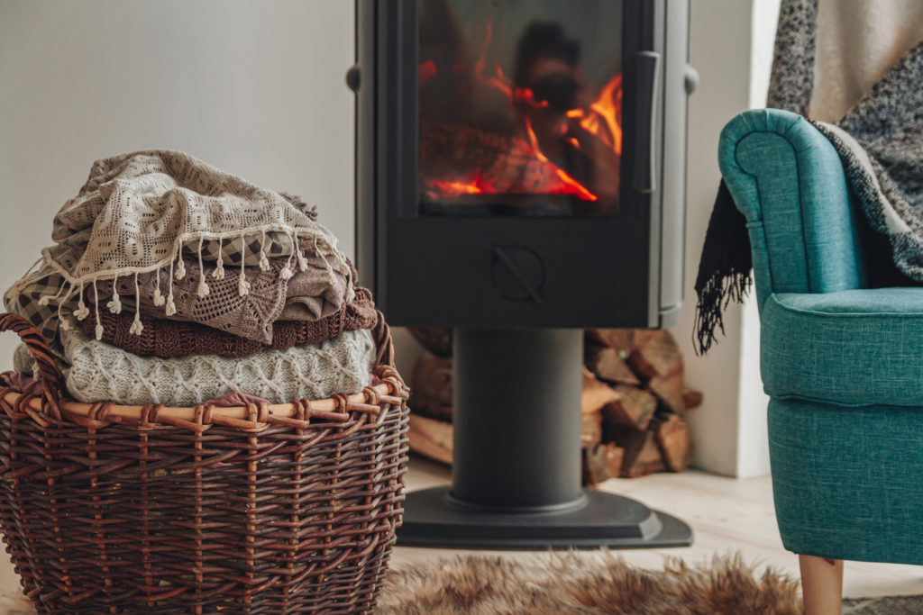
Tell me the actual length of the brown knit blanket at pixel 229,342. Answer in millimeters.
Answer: 350 millimeters
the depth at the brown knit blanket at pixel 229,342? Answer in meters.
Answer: 1.771 meters
